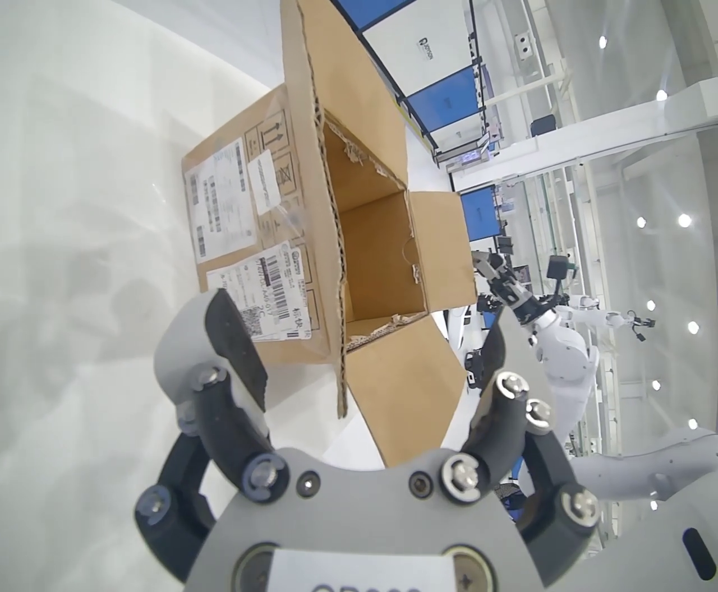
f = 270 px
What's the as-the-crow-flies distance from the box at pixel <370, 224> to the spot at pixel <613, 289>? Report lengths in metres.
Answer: around 9.016 m
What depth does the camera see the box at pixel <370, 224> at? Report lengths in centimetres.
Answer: around 47.0 cm
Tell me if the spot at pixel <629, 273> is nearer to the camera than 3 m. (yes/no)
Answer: no
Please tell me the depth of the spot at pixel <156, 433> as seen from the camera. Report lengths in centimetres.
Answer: around 22.7 cm
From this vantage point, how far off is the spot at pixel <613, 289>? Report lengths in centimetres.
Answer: around 671.0 cm
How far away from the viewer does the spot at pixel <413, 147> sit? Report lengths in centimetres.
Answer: around 419.3 cm
